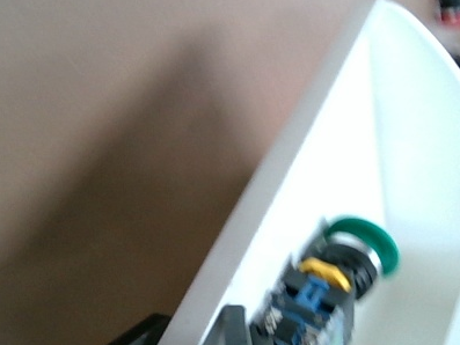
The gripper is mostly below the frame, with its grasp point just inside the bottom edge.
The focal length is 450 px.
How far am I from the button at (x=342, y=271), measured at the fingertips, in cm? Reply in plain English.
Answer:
Distance from the claw tips to the button at (x=342, y=271) is estimated at 10.2 cm.
